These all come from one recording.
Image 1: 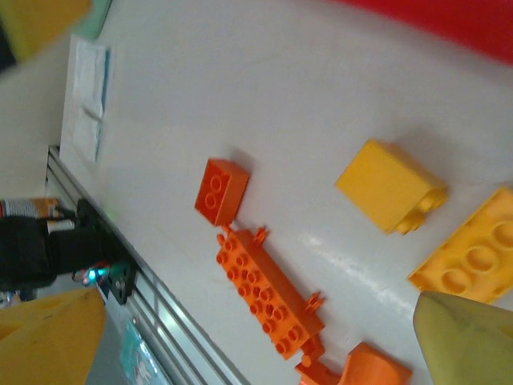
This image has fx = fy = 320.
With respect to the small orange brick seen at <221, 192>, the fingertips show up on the right side of the frame.
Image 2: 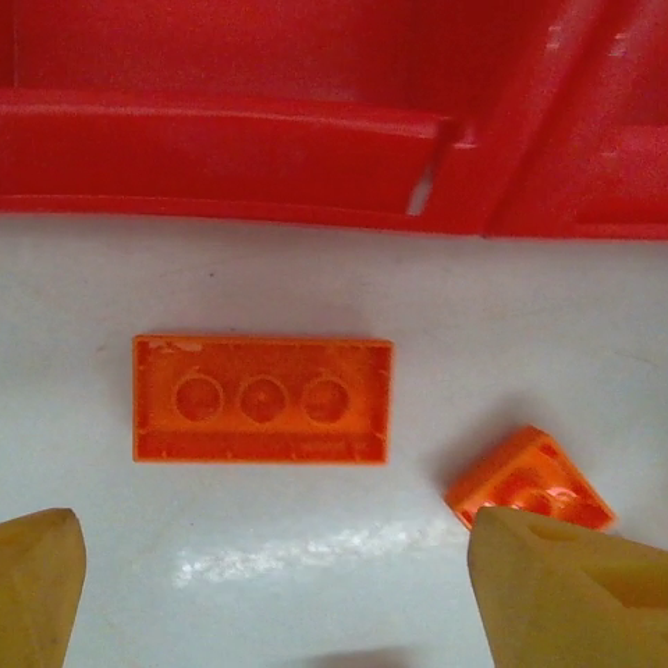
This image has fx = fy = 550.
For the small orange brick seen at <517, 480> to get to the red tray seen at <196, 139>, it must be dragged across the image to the left.
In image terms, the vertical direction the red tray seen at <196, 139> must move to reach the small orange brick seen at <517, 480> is down.
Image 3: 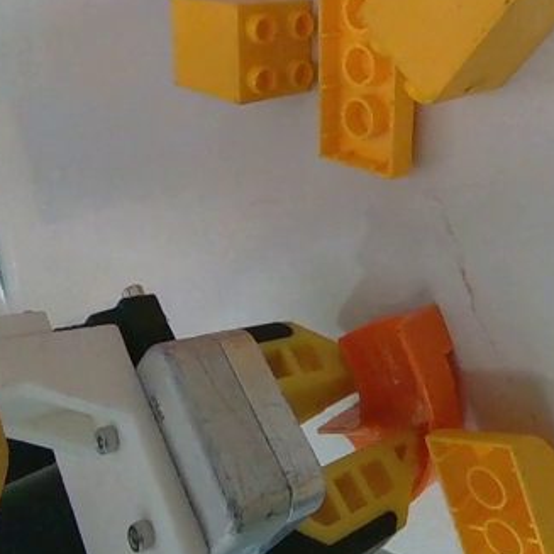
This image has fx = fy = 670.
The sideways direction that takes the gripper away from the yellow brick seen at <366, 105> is left.
